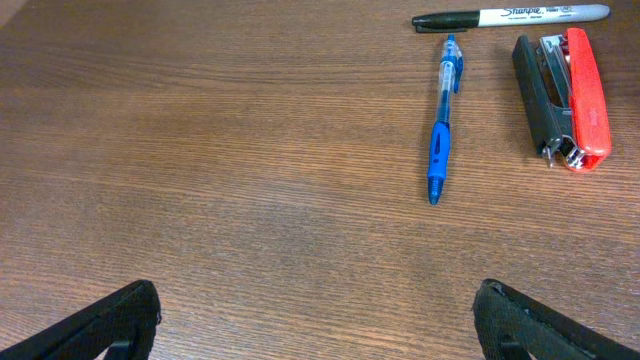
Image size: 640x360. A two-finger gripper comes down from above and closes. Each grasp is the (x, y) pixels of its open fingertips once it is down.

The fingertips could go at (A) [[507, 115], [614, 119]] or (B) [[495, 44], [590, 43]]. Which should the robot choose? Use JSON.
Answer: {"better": "A", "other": "off_balance"}

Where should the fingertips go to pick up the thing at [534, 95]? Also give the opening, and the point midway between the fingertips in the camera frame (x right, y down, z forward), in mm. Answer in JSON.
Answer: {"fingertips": [[505, 101], [610, 99]], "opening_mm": 60, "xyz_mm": [152, -52, 208]}

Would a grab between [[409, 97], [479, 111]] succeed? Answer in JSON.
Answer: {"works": true}

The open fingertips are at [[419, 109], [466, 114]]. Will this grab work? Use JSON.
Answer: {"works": true}

